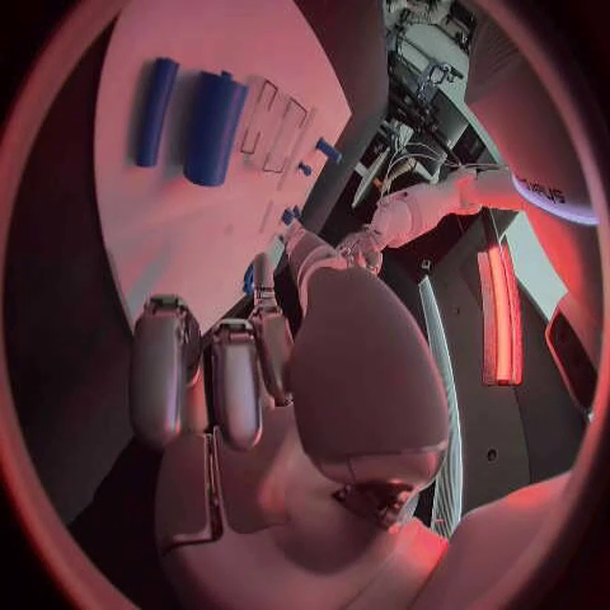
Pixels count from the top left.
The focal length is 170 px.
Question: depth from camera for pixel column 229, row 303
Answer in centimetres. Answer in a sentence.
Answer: The estimated depth of pixel column 229, row 303 from the camera is 33.2 cm.

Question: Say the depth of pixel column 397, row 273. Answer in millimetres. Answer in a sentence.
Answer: From the lens, pixel column 397, row 273 is about 2330 mm away.

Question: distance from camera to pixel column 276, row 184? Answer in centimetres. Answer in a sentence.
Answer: The range from the camera to pixel column 276, row 184 is 22.5 cm.

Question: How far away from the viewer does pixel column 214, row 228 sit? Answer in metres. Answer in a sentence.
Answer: From the lens, pixel column 214, row 228 is about 0.170 m away.

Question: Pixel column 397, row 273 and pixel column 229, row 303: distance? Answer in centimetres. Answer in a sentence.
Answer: The distance separating pixel column 397, row 273 and pixel column 229, row 303 is roughly 258.7 cm.

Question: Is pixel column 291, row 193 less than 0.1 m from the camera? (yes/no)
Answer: No.

